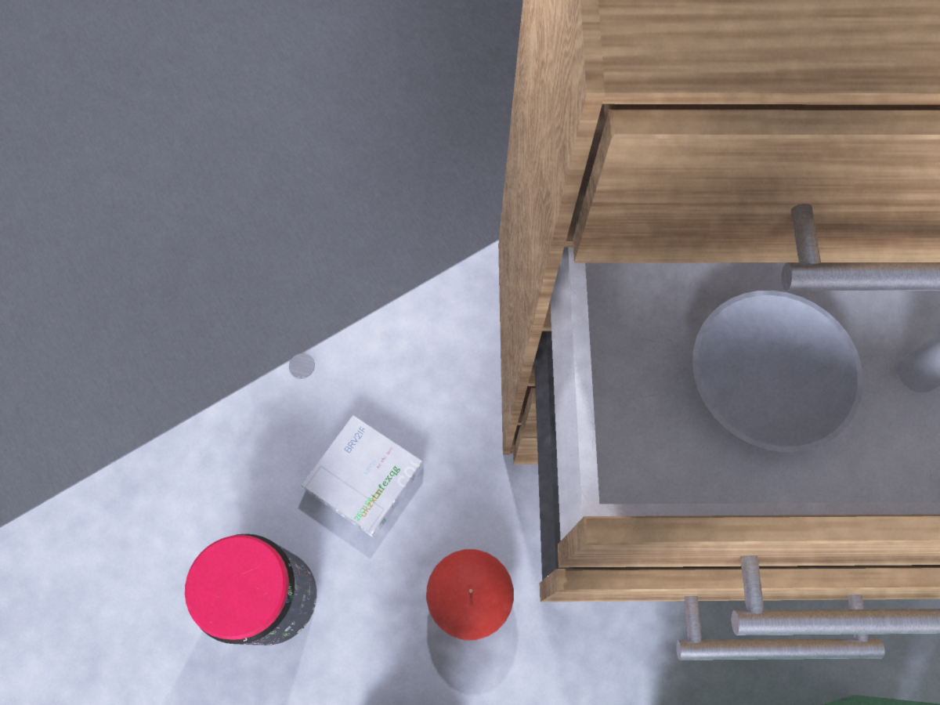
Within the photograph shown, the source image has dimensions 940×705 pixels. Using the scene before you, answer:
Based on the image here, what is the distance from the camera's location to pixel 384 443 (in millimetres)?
785

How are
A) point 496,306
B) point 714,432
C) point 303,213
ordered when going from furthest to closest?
point 303,213 → point 496,306 → point 714,432

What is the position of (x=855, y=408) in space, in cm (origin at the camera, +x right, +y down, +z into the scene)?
(20.7, 3.0, 45.2)

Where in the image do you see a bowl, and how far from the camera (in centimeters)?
(778, 370), 48.0 centimeters

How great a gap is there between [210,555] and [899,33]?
56.0cm

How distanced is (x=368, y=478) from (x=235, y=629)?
0.191 metres

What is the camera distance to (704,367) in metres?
0.470

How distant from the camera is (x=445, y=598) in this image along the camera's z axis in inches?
27.69

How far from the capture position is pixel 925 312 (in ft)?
1.633

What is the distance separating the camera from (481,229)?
5.458 feet

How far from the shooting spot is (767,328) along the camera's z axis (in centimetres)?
48.5

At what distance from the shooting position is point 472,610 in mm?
697

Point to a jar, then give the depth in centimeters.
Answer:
(250, 591), 63.5 centimeters

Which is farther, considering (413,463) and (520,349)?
(413,463)

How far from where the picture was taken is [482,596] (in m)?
0.700

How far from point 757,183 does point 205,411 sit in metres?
0.633

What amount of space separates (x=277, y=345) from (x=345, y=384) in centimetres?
78.2

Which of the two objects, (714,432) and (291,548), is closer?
(714,432)

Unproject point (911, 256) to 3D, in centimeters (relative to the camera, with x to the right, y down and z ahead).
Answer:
(20.0, -4.3, 38.1)
